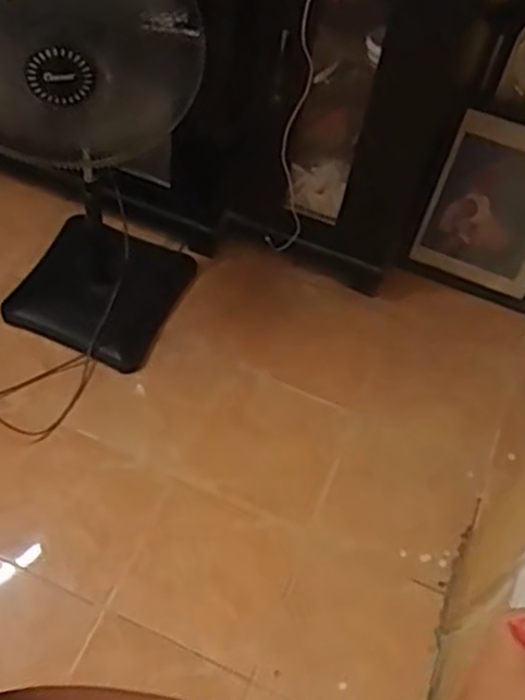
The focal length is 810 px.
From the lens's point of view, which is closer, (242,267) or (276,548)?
(276,548)

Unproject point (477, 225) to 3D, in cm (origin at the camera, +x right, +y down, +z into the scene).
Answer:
(51.0, -29.7, 194.6)

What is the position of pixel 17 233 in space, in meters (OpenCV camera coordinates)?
(-0.598, -0.285, 1.948)

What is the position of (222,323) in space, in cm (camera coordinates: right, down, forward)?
(-9.4, -6.3, 191.2)

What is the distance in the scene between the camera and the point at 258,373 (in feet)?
6.086

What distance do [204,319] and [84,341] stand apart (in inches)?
11.38

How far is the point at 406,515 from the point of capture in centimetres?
169.6

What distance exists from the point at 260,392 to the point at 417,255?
0.519 metres

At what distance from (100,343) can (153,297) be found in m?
0.177

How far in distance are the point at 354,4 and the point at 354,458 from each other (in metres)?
0.915

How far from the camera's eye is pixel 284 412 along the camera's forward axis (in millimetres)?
1818

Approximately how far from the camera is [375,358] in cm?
188.2

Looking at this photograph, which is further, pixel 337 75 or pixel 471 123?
pixel 471 123

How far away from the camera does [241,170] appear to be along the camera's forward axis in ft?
5.889

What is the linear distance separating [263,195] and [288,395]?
457 mm

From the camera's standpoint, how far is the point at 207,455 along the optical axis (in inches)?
68.95

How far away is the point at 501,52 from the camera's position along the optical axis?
1.750m

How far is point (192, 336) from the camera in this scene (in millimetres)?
1885

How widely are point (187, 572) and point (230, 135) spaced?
2.960ft

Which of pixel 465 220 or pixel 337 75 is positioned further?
pixel 465 220

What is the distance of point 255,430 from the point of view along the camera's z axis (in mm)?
1797
